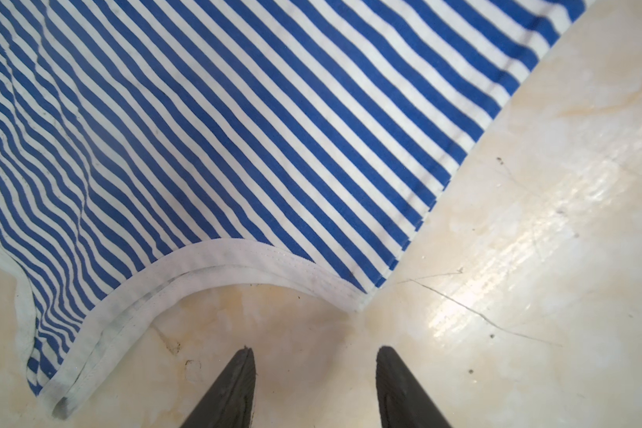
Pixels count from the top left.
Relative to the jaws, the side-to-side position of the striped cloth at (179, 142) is 69 millimetres left.
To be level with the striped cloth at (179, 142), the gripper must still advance 80 millimetres.
